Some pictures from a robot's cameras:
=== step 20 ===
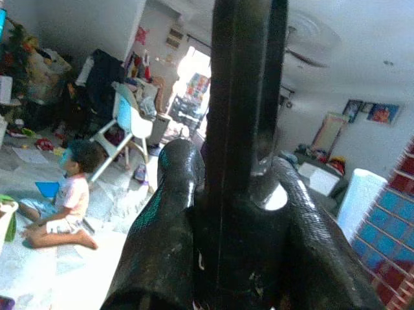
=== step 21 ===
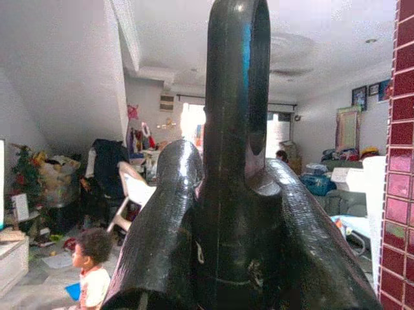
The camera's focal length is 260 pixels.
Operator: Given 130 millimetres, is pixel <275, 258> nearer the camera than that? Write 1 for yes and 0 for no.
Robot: 1
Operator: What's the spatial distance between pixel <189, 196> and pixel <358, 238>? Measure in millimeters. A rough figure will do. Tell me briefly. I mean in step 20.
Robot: Straight-line distance, pixel <189, 196> to pixel <358, 238>: 810 millimetres.
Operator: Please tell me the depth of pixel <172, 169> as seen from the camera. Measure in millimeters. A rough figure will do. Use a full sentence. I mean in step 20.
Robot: Along the camera's viewing axis, pixel <172, 169> is 76 millimetres out.
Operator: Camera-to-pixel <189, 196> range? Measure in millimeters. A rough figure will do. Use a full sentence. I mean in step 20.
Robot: The estimated depth of pixel <189, 196> from the camera is 67 millimetres.
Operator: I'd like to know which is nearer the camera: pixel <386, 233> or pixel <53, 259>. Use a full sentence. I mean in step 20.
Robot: Between pixel <386, 233> and pixel <53, 259>, the lens is nearest to pixel <386, 233>.
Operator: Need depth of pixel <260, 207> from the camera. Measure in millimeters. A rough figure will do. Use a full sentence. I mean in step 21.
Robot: Relative to the camera, pixel <260, 207> sits at a depth of 59 millimetres.
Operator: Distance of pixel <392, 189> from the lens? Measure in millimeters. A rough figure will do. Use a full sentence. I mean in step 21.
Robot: Pixel <392, 189> lies at roughly 526 millimetres from the camera.
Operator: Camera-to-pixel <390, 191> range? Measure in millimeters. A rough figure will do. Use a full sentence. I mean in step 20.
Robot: The range from the camera to pixel <390, 191> is 695 millimetres.
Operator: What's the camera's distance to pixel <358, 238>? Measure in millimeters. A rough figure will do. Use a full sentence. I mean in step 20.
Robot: The camera sees pixel <358, 238> at a depth of 724 millimetres.
